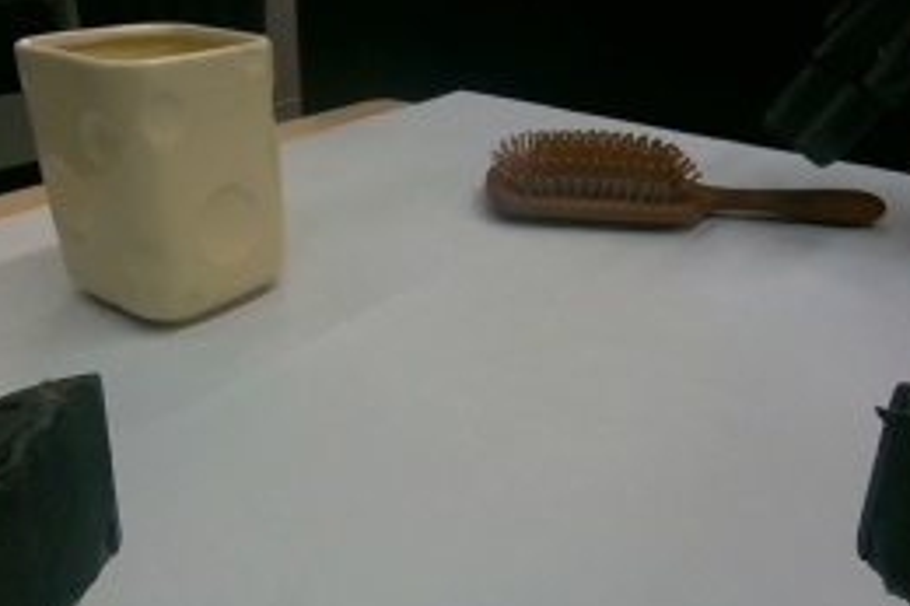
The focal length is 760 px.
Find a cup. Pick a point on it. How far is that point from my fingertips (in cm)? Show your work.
Where the fingertips would meet: pixel (481, 429), depth ≈ 11.4 cm
Cup: pixel (145, 92), depth ≈ 27.6 cm
Ahead = object depth - fingertip depth = 27.6 - 11.4 = 16.2 cm
Right of the fingertips ≈ -10.8 cm
Down from the fingertips ≈ -11.2 cm
Total distance = √(ahead² + right² + down²) = √(16.2² + (-10.8)² + (-11.2)²) = 22.5 cm
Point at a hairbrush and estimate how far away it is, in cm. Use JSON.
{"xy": [568, 176], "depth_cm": 44.1}
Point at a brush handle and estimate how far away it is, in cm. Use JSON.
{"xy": [845, 208], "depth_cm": 45.6}
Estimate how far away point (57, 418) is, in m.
0.078
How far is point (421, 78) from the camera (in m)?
1.229
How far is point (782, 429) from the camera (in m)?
0.284
